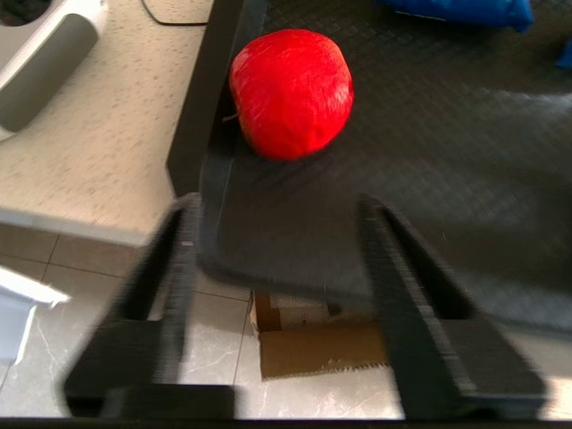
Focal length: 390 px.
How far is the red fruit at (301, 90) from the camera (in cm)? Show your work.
Physical size: about 7.2 cm
Edges: (235, 109), (351, 76)
Size in pixels = sqrt((351 - 235)^2 + (109 - 76)^2) = 121 px
Depth = focal length * physical size / size in pixels = 390 * 7.2 / 121 = 23.2 cm
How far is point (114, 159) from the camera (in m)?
0.30
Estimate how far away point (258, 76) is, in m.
0.22
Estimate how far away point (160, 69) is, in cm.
32.6
